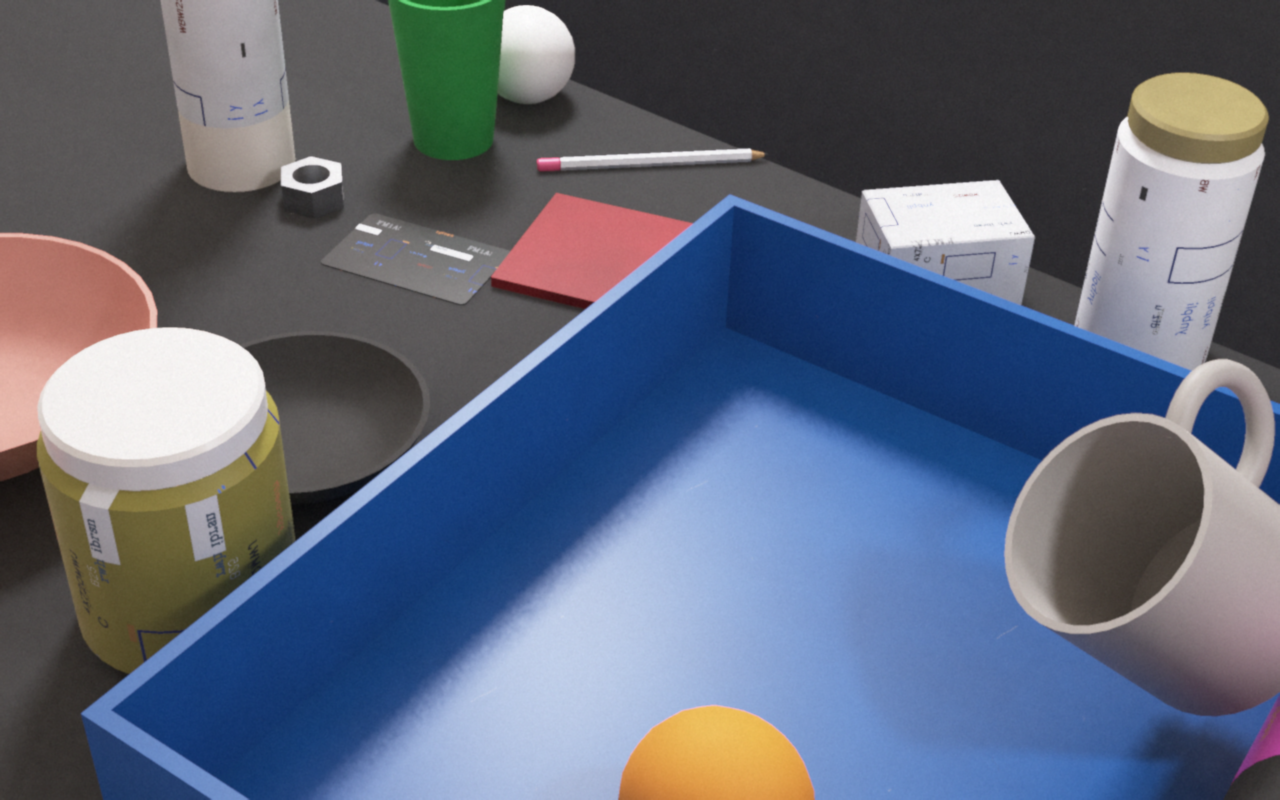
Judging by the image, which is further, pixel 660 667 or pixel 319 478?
pixel 319 478

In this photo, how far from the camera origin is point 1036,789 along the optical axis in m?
0.655

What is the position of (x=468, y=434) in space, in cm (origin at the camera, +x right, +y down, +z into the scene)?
(-6.9, 1.4, 70.6)

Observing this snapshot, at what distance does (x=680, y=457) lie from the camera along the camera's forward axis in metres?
0.798

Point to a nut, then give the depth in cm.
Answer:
(312, 187), 94.2 cm

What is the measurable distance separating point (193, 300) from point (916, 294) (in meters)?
0.363

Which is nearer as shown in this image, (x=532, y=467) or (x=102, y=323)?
(x=532, y=467)

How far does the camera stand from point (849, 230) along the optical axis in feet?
3.129

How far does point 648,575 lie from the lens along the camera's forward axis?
2.420 ft

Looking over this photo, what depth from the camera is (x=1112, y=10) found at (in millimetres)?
1050

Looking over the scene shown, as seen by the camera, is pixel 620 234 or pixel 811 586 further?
pixel 620 234

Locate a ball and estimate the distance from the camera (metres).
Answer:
[534,55], 1.014 metres

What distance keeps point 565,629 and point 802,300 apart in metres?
0.217

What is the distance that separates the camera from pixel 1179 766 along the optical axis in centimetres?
66.5

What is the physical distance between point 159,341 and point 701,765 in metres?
0.267

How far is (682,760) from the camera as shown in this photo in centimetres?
57.8

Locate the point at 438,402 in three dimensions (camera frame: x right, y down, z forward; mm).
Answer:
(-95, 1, 829)

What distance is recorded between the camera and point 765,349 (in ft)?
2.831

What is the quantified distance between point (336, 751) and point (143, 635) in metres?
0.086
